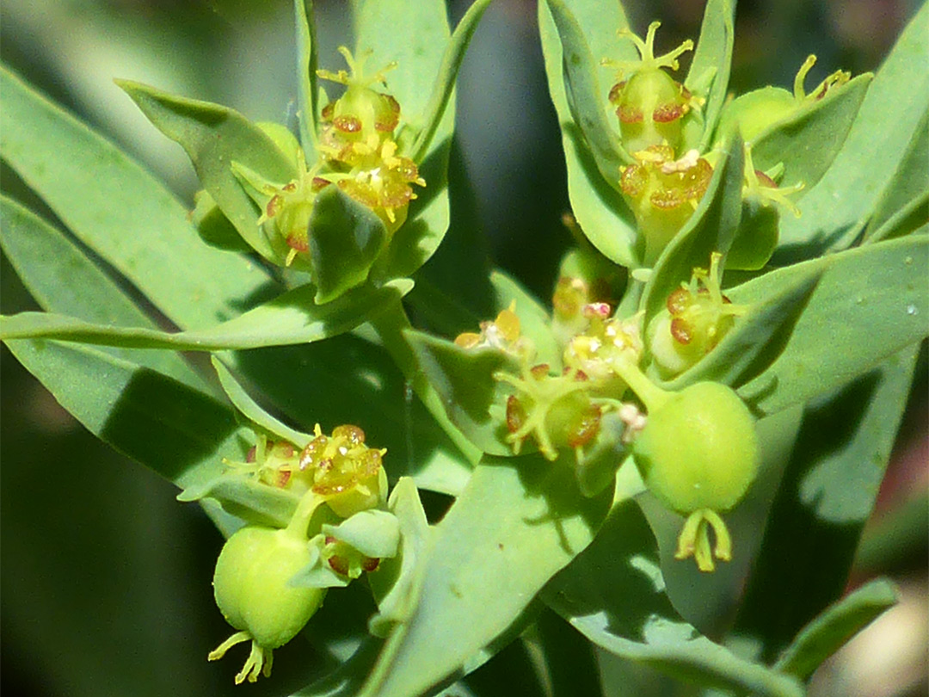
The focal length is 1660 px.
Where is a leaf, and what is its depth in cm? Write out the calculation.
Pixel: (823, 503)
Edges: (759, 652), (886, 243)
Size in the image = sqrt((886 - 759)^2 + (652 - 243)^2) = 428 px
Actual size: about 1.2 cm
Distance = focal length * actual size / size in the image = 1660 * 1.2 / 428 = 4.7 cm
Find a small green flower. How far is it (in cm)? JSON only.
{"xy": [649, 95], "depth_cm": 4.3}
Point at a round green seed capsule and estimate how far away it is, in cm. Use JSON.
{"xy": [263, 593], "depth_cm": 3.8}
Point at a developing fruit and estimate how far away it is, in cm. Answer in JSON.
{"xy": [699, 462], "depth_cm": 3.7}
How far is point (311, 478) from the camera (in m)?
0.04
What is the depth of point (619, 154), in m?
0.04
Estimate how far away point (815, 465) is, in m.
0.05
